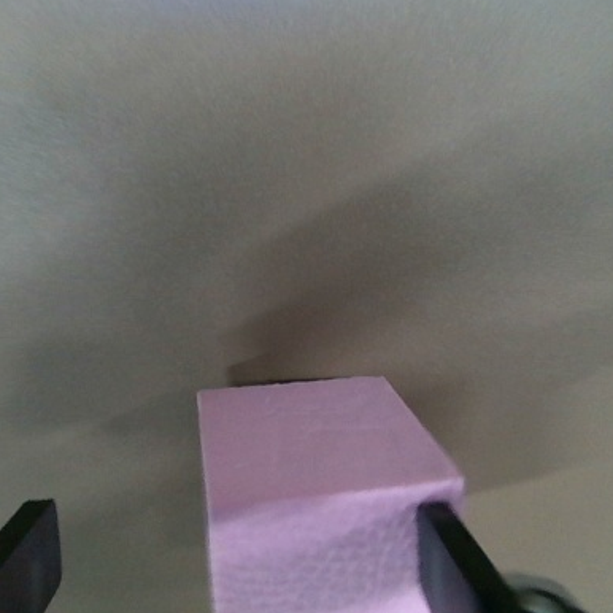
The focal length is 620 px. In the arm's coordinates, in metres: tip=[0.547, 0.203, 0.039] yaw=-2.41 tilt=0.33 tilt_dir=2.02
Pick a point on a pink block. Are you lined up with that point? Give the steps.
Pink block: pixel (318, 520)
Going straight down, the gripper lands at: (241, 505)
Offset right in the picture: about 0.021 m
Offset up in the picture: about 0.016 m (measured in the arm's xy plane; from this camera angle, the point appears below the landing spot)
Picture right, in the arm's axes = (cos(yaw), sin(yaw)) = (cos(-2.41), sin(-2.41)) = (-0.744, -0.668)
Picture up, in the arm's axes = (-sin(yaw), cos(yaw)) = (0.668, -0.744)
Move = offset right * picture right + offset up * picture up = 0.021 * (-0.744, -0.668) + 0.016 * (0.668, -0.744) = (-0.005, -0.026) m
Goal = tip + move = (0.547, 0.203) + (-0.005, -0.026) = (0.542, 0.177) m
Length of the move = sqrt((-0.005)^2 + (-0.026)^2) = 0.026 m
Lined up (within 0.02 m)? 0.026 >= 0.02, so no
